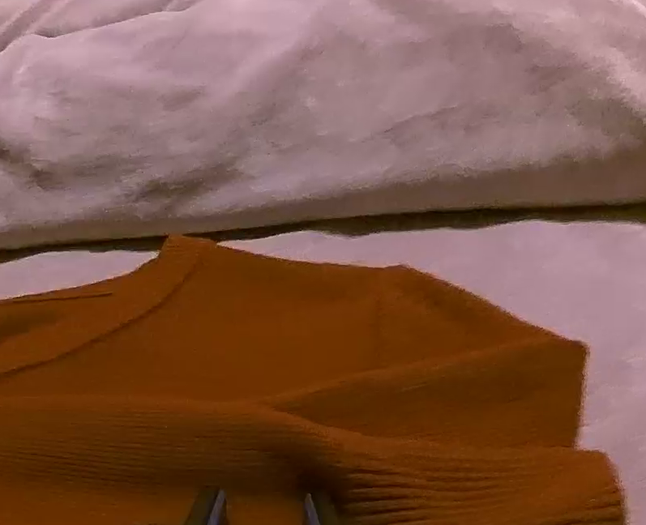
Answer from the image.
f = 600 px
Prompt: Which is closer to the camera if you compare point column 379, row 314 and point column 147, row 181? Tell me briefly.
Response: I'd say point column 379, row 314.

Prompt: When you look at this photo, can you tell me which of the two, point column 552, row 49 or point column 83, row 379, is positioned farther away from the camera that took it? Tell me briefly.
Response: Point column 552, row 49 lies farther out.

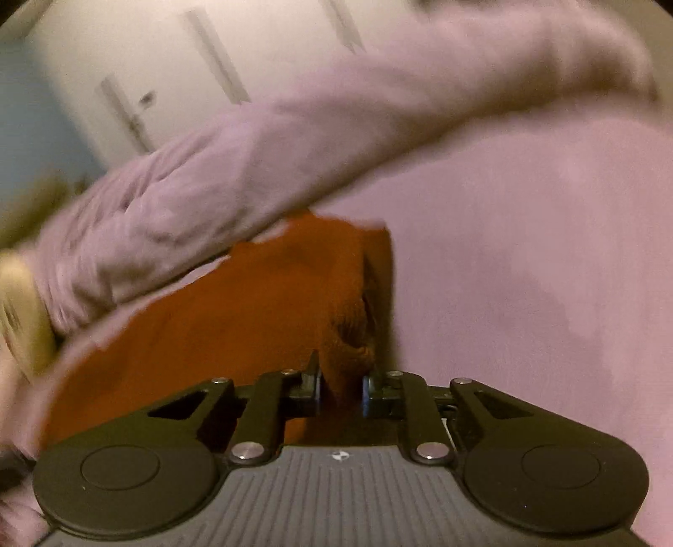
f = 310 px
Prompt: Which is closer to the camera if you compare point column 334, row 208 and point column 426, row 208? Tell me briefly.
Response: I'd say point column 426, row 208.

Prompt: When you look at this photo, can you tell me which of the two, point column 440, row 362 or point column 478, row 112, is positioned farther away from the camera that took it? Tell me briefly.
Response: Point column 478, row 112 lies farther out.

